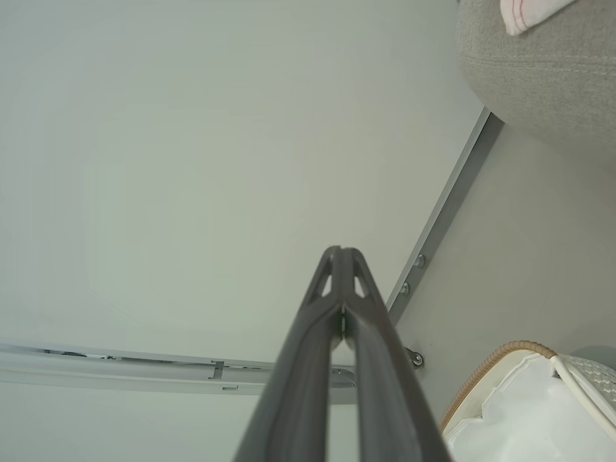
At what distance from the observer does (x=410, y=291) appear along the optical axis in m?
0.881

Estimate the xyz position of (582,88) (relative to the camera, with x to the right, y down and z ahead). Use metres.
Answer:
(0.173, -0.091, 0.181)

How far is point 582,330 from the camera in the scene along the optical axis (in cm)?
42.1

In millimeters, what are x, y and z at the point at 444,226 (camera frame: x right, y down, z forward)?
(352, -12, 788)

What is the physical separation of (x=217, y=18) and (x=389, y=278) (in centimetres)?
65.9

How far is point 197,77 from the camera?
54.6 cm

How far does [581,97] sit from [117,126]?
645 millimetres

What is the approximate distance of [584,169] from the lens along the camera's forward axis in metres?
0.460

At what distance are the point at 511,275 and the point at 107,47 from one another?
799mm

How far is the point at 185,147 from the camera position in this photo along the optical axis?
0.602 m

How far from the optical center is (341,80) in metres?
0.564

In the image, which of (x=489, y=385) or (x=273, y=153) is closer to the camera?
(x=489, y=385)

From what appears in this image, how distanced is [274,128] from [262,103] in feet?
0.158

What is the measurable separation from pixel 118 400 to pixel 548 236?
92.1 cm

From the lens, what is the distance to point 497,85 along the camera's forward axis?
26.7 centimetres

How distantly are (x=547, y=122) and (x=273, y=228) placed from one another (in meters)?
0.544

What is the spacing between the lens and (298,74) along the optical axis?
0.555m

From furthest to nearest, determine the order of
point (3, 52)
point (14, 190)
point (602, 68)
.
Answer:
point (14, 190), point (3, 52), point (602, 68)

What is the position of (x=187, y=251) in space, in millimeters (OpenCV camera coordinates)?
(-263, 45, 708)

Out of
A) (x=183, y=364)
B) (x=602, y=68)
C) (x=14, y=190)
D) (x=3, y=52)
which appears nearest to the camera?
(x=602, y=68)

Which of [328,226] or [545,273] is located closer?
[545,273]

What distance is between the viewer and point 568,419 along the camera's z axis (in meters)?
0.370

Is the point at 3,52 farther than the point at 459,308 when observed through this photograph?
No
